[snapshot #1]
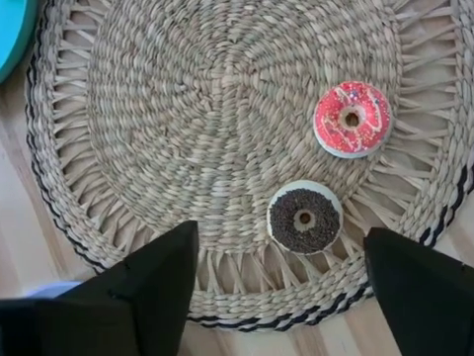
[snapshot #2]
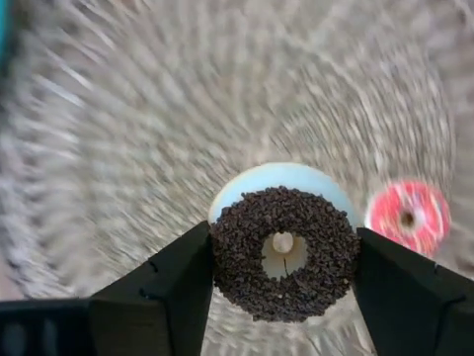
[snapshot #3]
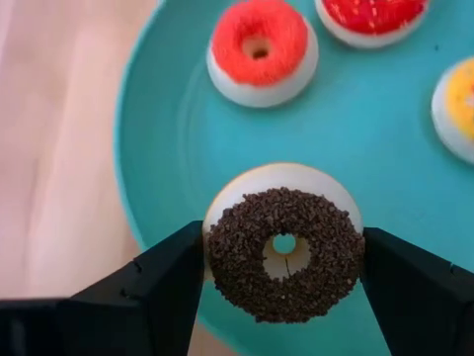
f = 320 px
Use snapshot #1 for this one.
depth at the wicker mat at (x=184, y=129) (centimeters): 25.3
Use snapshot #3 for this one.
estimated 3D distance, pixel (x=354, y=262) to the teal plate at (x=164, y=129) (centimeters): 9.9
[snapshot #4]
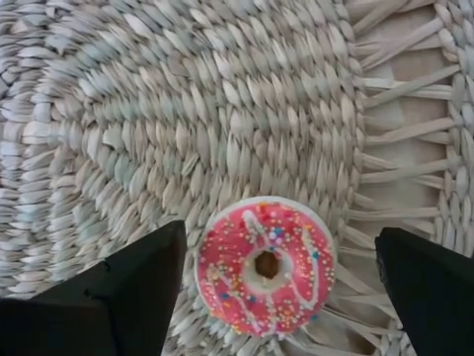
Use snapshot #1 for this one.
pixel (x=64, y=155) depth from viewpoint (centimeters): 28.9
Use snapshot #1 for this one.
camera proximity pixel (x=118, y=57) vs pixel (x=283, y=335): pixel (x=283, y=335)
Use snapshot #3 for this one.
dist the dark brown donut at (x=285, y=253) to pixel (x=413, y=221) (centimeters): 6.7
